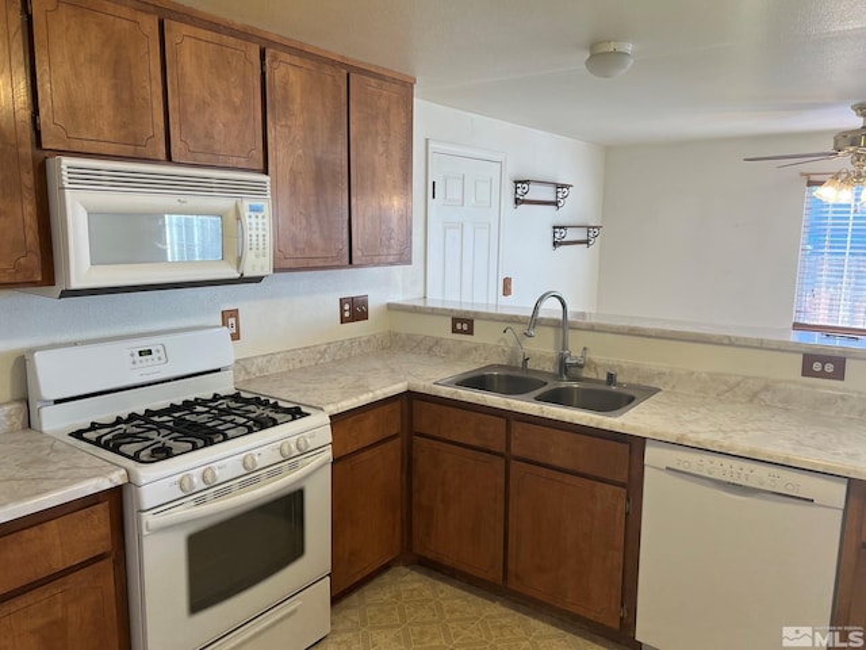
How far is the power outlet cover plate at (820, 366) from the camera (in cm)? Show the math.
Opposite edges: (801, 366), (845, 369)
True span ≈ 15.5 cm
Span in pixels = √((845 − 801)² + (369 − 366)²) = 44 px
Focal length ≈ 620 px
Distance = focal length × true span / span in pixels = 620 × 15.5 / 44 = 218.4 cm
